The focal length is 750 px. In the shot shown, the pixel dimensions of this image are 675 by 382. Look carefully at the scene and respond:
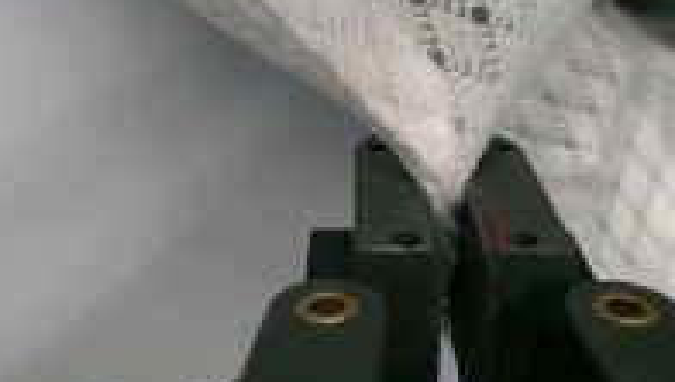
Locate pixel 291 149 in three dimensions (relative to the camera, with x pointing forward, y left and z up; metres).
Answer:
(0.164, 0.010, 0.009)

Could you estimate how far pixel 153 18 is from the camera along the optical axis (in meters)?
0.168

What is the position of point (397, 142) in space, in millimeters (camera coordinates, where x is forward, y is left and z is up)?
(92, -7, 6)

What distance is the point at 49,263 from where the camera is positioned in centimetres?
14.6

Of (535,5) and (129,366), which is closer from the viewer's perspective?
(535,5)

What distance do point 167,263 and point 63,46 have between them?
0.053m

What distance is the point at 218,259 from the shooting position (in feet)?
0.502

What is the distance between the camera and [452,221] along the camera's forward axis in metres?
0.090

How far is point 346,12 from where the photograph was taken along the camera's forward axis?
0.089 metres

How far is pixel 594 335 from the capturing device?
65 millimetres

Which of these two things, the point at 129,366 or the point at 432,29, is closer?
the point at 432,29

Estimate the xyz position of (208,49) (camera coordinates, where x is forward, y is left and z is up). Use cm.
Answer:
(16.8, 2.9, 3.2)

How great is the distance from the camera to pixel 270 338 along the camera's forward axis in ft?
0.221

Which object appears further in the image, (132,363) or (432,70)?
(132,363)

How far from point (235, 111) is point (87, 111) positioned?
0.031 meters

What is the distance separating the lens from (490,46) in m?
0.093

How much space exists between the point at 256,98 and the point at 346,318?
0.104m

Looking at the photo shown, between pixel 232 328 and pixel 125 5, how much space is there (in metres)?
0.076

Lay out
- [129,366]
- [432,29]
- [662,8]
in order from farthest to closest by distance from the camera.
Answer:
[129,366], [662,8], [432,29]

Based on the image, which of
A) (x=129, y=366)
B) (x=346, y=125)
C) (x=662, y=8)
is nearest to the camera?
(x=662, y=8)

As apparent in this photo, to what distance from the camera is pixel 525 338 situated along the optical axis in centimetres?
7.5

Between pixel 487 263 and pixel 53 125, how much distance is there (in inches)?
4.33
